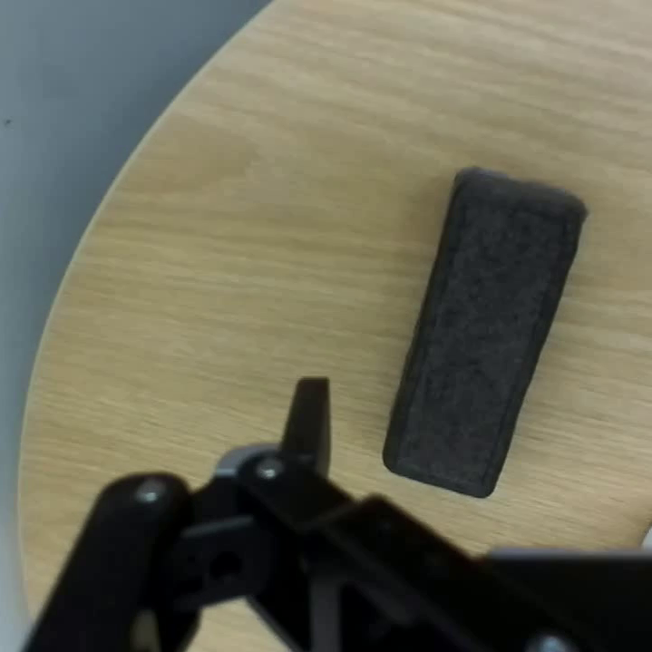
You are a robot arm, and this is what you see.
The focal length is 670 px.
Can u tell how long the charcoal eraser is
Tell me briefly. Maybe 13.3 centimeters.
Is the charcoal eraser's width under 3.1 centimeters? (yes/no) no
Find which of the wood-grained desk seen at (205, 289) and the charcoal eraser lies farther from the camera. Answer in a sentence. I'd go with the wood-grained desk.
